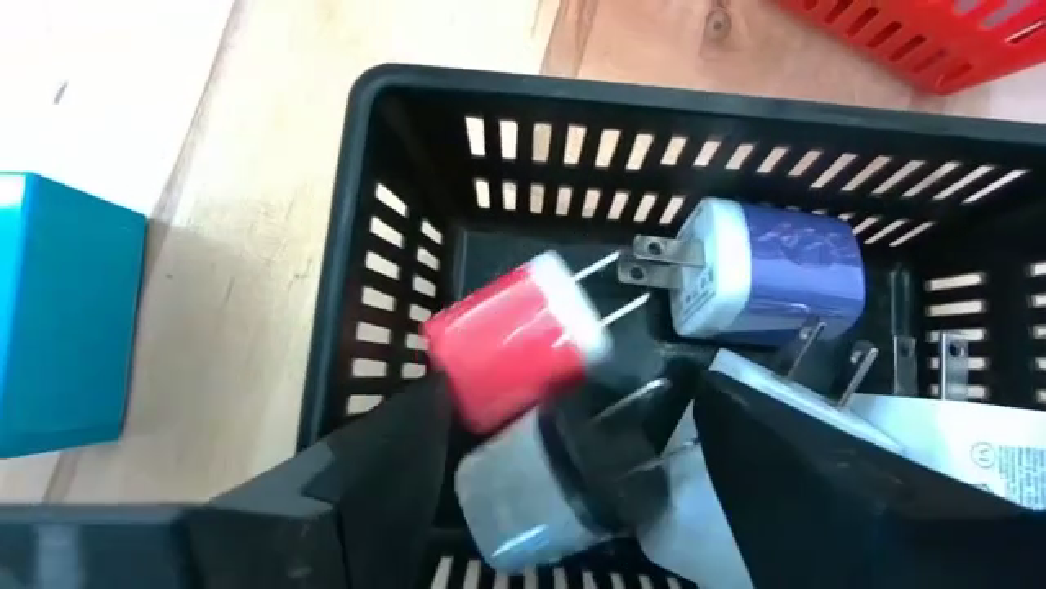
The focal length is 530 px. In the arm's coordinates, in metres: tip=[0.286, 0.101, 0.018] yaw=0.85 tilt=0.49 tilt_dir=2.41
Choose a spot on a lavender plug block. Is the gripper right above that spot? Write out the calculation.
Lavender plug block: at (768, 274)
Spot straight below the gripper: (576, 391)
Error right in the image ~ 0.043 m
Error up in the image ~ 0.026 m
Image right, in the arm's axes = (cos(yaw), sin(yaw)) = (cos(0.85), sin(0.85)) = (0.660, 0.751)
Image up, in the arm's axes = (-sin(yaw), cos(yaw)) = (-0.751, 0.660)
Move = error right * image right + error up * image up = 0.043 * (0.660, 0.751) + 0.026 * (-0.751, 0.660) = (0.009, 0.049) m
Target = tip + move = (0.286, 0.101) + (0.009, 0.049) = (0.295, 0.150) m
Distance to move = sqrt(0.009**2 + 0.049**2) = 0.050 m
Lined up (within 0.02 m)? 0.050 >= 0.02, so no
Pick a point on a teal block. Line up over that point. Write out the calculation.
Teal block: at (59, 319)
Spot straight below the gripper: (576, 391)
Error right in the image ~ -0.120 m
Error up in the image ~ 0.017 m
Image right, in the arm's axes = (cos(yaw), sin(yaw)) = (cos(0.85), sin(0.85)) = (0.660, 0.751)
Image up, in the arm's axes = (-sin(yaw), cos(yaw)) = (-0.751, 0.660)
Move = error right * image right + error up * image up = -0.120 * (0.660, 0.751) + 0.017 * (-0.751, 0.660) = (-0.092, -0.079) m
Target = tip + move = (0.286, 0.101) + (-0.092, -0.079) = (0.194, 0.022) m
Distance to move = sqrt((-0.092)**2 + (-0.079)**2) = 0.121 m
Lined up already (within 0.02 m)? 0.121 >= 0.02, so no
